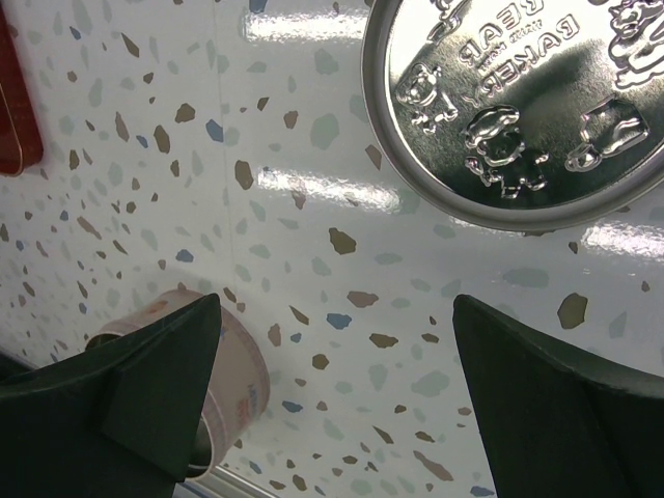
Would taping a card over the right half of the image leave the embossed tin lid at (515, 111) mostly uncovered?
No
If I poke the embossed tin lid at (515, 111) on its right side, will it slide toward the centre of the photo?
Yes
